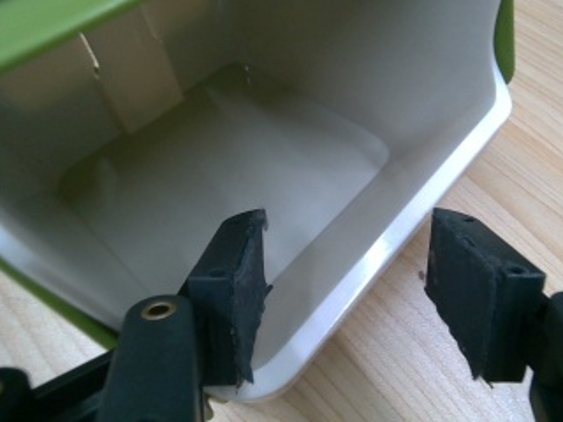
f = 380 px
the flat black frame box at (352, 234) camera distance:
no flat black frame box in this image
